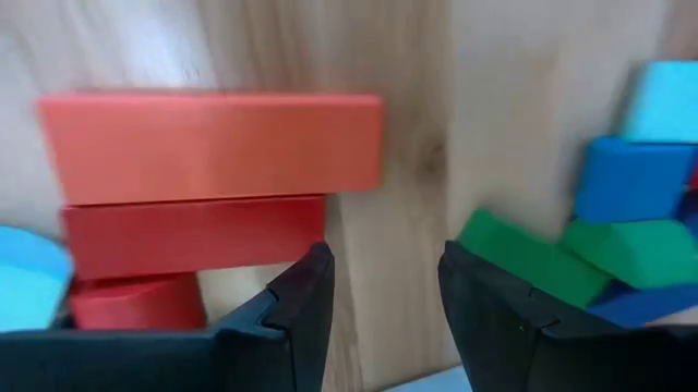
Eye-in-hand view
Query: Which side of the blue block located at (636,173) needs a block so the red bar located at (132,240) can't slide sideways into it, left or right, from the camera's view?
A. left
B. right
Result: A.
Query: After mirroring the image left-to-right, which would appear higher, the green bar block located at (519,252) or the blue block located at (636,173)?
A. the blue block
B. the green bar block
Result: A.
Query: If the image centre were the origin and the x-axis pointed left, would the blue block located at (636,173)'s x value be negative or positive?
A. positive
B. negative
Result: B.
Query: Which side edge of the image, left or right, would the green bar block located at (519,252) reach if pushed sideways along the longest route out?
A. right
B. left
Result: B.
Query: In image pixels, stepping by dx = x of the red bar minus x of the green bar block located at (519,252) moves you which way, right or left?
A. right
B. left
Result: B.
